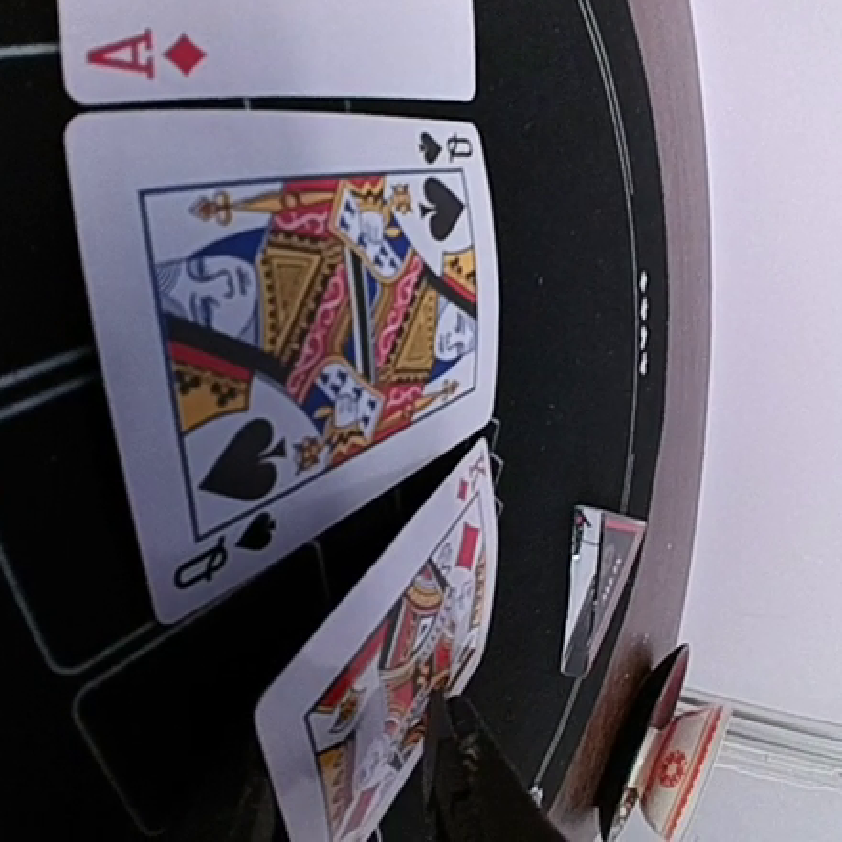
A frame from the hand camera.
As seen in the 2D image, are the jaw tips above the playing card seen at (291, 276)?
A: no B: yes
A: no
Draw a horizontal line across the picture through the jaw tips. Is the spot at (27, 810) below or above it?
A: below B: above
A: below
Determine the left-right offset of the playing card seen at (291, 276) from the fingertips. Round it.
1 centimetre left
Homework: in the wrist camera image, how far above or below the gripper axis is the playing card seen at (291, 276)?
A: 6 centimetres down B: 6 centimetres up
B: 6 centimetres up
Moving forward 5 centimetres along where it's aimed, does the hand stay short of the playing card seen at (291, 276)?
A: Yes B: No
B: No
